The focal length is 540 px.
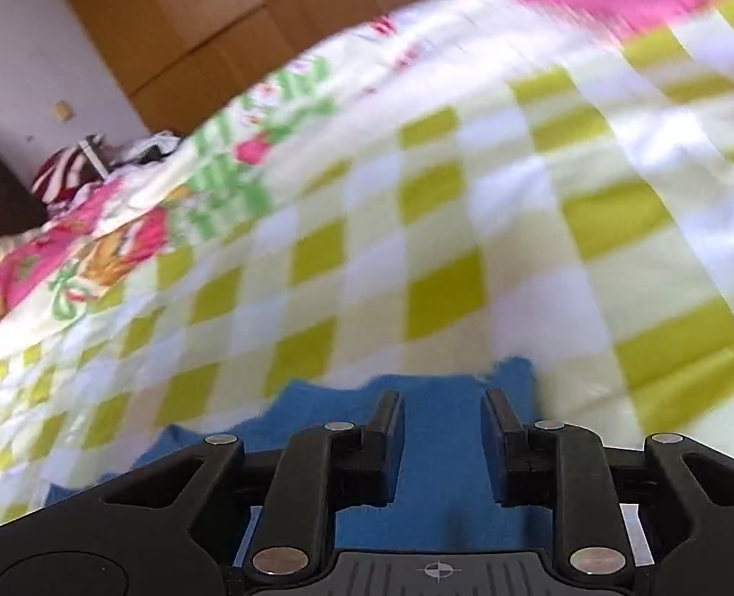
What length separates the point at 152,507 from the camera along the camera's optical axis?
75 millimetres

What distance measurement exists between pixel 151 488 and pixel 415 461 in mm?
167

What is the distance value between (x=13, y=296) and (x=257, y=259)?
862mm

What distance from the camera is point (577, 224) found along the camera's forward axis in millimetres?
286

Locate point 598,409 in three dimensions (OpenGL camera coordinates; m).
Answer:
(0.094, -0.047, -0.206)

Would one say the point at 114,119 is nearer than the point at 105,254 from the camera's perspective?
No

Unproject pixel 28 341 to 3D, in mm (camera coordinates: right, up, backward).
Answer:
(-544, -74, -743)

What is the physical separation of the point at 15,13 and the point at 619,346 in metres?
2.509

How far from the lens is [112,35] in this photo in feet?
6.886

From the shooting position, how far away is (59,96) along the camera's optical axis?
190.2 centimetres

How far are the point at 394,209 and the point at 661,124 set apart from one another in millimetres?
208

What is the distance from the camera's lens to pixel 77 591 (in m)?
0.050

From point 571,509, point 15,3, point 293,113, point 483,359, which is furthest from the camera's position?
point 15,3

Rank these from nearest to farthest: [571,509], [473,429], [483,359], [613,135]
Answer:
1. [571,509]
2. [473,429]
3. [483,359]
4. [613,135]

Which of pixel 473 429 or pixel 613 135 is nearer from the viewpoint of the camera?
pixel 473 429

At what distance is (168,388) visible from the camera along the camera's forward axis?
0.426 meters

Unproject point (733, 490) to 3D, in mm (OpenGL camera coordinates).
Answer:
(55, -31, -65)

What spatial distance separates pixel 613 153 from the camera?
312 mm

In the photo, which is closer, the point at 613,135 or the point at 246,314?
the point at 613,135

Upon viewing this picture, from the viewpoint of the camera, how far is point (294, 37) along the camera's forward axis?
6.833 ft

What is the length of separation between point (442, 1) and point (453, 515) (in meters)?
1.069

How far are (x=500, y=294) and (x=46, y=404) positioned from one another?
526mm

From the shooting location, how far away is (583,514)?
0.210 ft
